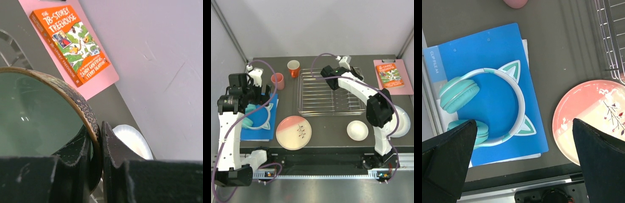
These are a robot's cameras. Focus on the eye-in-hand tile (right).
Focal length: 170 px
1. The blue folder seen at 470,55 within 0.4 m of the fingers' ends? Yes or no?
yes
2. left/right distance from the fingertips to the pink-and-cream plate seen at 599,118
Roughly 0.175 m right.
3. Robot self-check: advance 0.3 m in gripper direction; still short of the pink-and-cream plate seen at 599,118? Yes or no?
no
